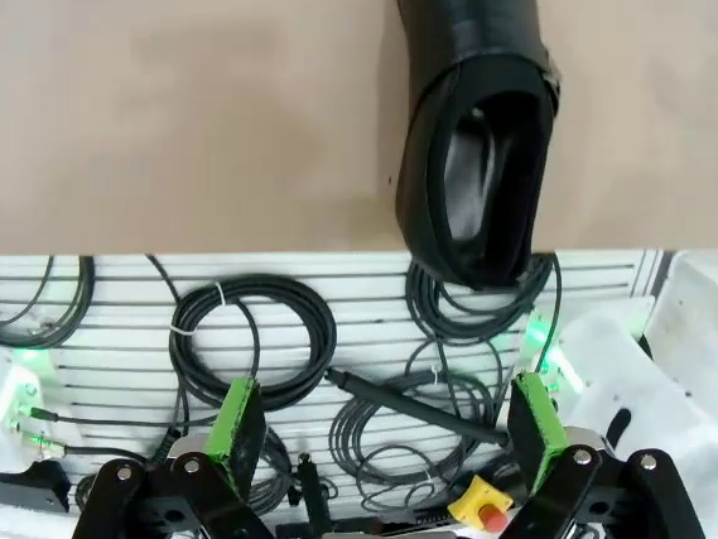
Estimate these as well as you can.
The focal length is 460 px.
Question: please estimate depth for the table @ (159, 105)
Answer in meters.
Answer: It's about 0.239m away.

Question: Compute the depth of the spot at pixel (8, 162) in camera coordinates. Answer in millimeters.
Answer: That's 228mm.

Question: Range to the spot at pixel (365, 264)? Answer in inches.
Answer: Approximately 19.0in.

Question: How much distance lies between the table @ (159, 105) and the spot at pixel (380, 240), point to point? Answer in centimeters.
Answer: Best guess: 16.8cm.

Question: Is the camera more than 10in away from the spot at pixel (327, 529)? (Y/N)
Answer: Y

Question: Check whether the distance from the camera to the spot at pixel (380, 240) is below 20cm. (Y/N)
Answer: N

